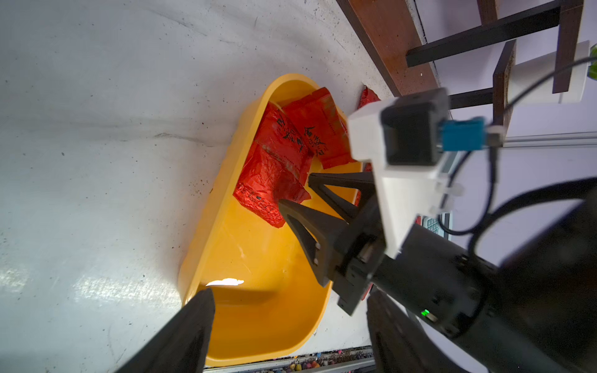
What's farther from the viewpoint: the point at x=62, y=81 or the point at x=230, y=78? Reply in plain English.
The point at x=230, y=78 is further away.
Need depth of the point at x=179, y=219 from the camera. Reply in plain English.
It's 197 mm away.
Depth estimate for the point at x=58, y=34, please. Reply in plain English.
Close to 140 mm.
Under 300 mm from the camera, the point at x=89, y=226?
yes
